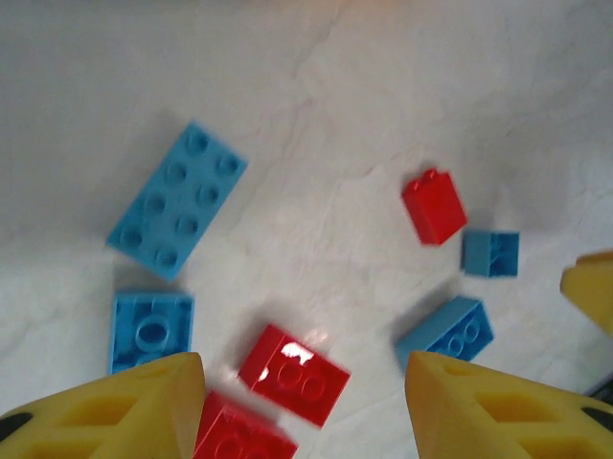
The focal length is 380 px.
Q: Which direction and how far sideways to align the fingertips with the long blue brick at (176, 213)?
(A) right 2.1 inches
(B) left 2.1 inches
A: B
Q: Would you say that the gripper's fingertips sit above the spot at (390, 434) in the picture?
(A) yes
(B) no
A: A
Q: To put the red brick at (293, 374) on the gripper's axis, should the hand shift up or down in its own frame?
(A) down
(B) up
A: A
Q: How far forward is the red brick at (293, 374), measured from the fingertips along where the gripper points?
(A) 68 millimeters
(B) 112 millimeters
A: A
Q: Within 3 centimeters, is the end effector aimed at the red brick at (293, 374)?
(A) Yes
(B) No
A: B
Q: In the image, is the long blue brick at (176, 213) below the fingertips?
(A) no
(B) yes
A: A
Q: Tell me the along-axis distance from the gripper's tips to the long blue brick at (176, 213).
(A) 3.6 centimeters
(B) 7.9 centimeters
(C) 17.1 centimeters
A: B
